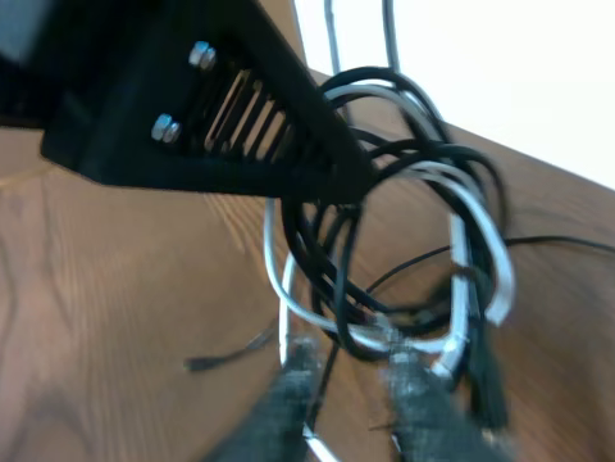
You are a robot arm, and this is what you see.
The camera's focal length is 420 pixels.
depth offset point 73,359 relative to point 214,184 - 28.7 centimeters
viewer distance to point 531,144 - 48.5 centimeters
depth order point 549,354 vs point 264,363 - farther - Point 264,363
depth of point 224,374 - 35.5 centimeters
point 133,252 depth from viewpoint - 51.5 centimeters
